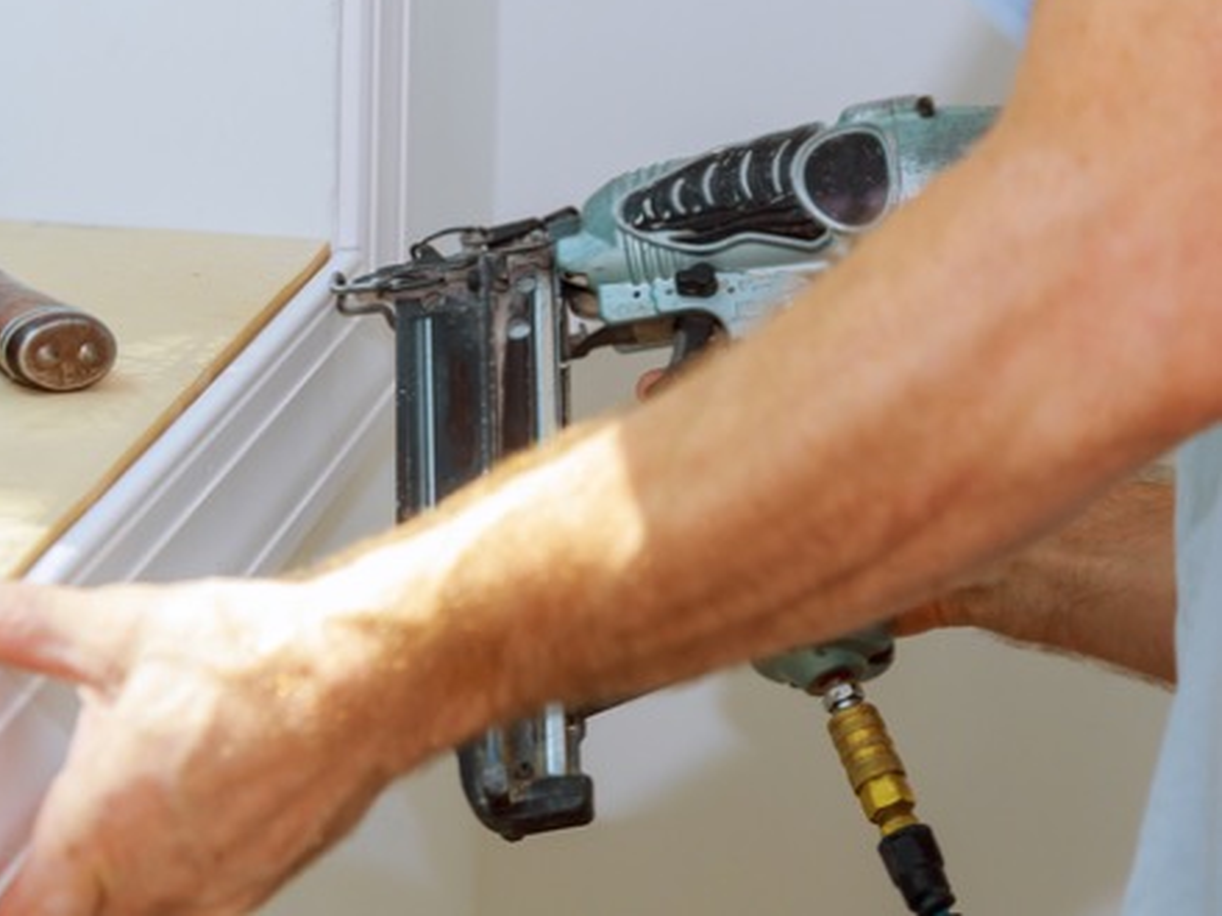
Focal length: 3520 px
Prompt: distance from camera to the brass hose coupling?
Response: About 1.26 m from the camera.

Prompt: What's farther from the viewpoint: the spot at (513, 98) or the spot at (883, 491)?
Response: Farther: the spot at (513, 98)

Prompt: depth of the spot at (967, 257)
Response: Maybe 0.90 m.

Prompt: Say the depth of the spot at (1011, 697).
Response: About 1.63 m from the camera.

